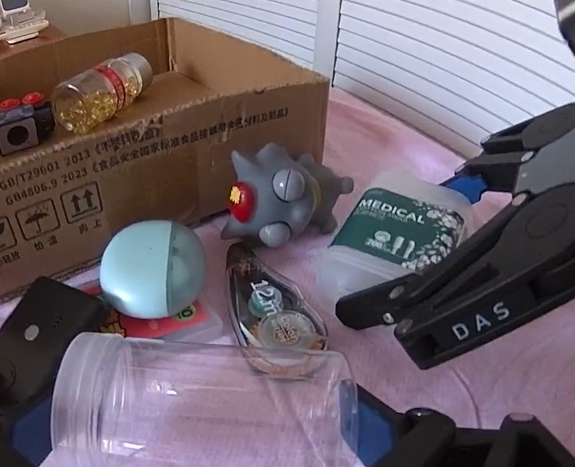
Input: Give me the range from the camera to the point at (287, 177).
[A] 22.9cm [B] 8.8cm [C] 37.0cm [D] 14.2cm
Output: A
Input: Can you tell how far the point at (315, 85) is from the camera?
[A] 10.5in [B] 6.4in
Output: A
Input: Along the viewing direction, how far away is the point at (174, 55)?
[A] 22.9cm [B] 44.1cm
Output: B
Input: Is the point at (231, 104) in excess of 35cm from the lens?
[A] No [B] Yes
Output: A
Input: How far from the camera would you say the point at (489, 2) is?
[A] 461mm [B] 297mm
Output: A
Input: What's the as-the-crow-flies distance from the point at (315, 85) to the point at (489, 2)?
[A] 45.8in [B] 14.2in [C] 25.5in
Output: B
